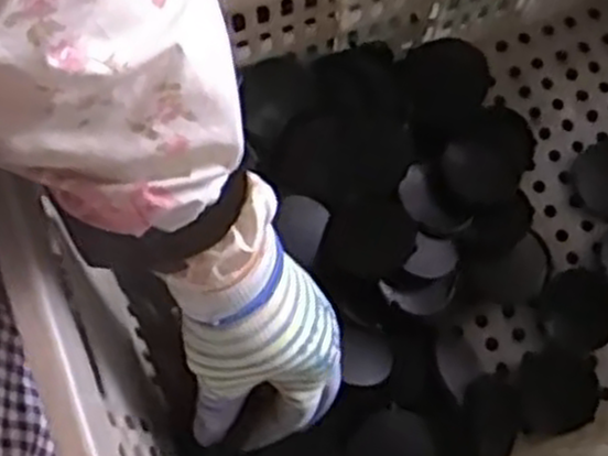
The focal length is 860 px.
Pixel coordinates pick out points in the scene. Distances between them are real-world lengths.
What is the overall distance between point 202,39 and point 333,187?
317 millimetres

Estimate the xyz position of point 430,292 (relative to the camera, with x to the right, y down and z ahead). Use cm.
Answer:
(8.9, 4.6, 60.5)

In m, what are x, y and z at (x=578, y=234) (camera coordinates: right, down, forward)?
(0.213, 0.005, 0.659)

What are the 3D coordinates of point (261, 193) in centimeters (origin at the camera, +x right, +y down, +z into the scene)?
(-2.0, -1.7, 41.1)

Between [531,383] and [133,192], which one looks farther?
[531,383]

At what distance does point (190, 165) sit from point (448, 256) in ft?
0.990

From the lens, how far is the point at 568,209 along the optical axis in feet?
2.181

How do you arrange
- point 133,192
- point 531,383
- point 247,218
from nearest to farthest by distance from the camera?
point 133,192 < point 247,218 < point 531,383

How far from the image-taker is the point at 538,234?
65.9 centimetres

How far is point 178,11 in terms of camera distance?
1.067ft

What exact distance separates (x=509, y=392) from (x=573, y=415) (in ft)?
0.170

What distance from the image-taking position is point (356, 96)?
0.619m

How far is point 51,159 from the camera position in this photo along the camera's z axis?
0.334 m

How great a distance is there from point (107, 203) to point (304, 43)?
0.295 meters

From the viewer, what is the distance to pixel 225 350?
44.4 cm

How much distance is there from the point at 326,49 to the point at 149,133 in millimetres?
325

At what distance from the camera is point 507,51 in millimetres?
700

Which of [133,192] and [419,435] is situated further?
[419,435]

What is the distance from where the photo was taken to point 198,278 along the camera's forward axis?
0.403m

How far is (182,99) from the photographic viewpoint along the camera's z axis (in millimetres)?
339

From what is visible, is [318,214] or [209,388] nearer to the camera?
[209,388]

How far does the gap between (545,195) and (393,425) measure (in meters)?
0.228

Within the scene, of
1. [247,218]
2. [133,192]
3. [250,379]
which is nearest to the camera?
[133,192]
